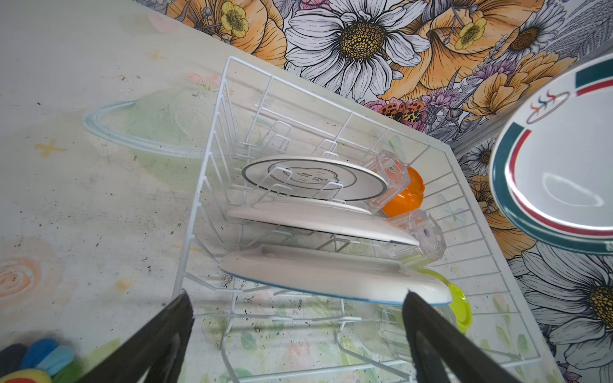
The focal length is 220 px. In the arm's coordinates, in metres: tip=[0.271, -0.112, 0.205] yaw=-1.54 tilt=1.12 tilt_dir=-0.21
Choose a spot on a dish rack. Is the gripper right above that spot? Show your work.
Dish rack: at (271, 118)
Spot straight below the gripper: (219, 329)
Gap right in the image ≈ 0.034 m
Gap up in the image ≈ 0.335 m
Image right, in the arm's axes = (cos(yaw), sin(yaw)) = (cos(-1.54), sin(-1.54)) = (0.031, -1.000)
Image up, in the arm's axes = (-sin(yaw), cos(yaw)) = (1.000, 0.031)
Move = gap right × image right + gap up × image up = 0.034 × (0.031, -1.000) + 0.335 × (1.000, 0.031) = (0.336, -0.024) m
Goal = tip + move = (0.271, -0.112) + (0.336, -0.024) = (0.607, -0.136) m
Distance to move = √(0.336² + (-0.024)²) = 0.337 m
Lined up (within 0.02 m)? 0.337 ≥ 0.02, so no
